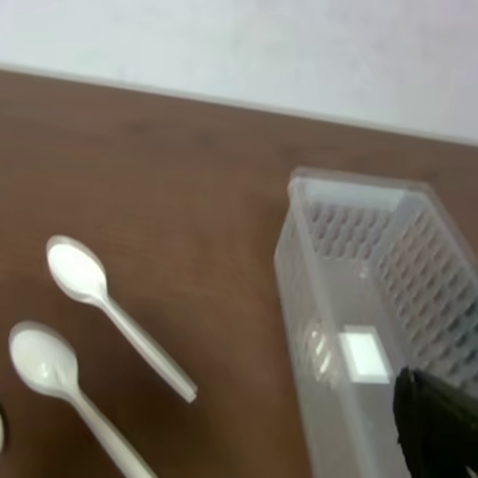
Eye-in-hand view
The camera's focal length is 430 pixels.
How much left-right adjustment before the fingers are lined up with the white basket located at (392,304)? Something like 7.3 inches to the right.
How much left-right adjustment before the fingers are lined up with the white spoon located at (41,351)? Something like 4.2 inches to the left.
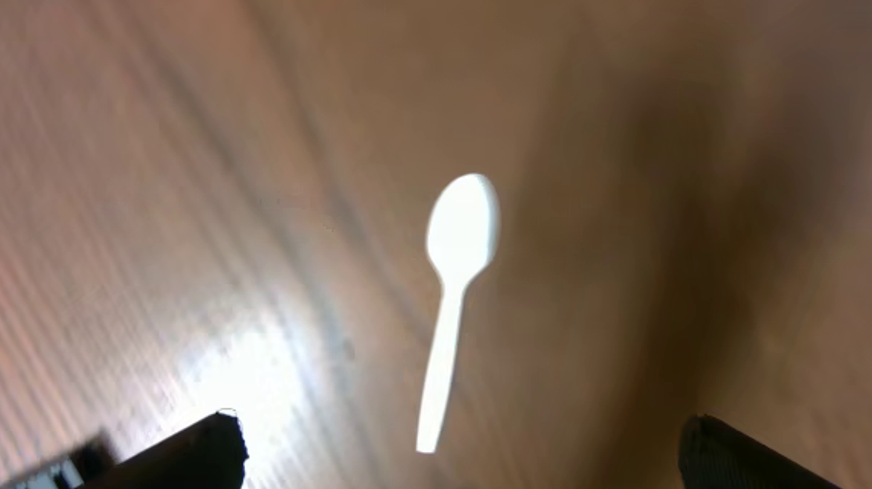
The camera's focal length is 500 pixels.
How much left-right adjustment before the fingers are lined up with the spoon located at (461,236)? Something like 0.1 inches to the right.
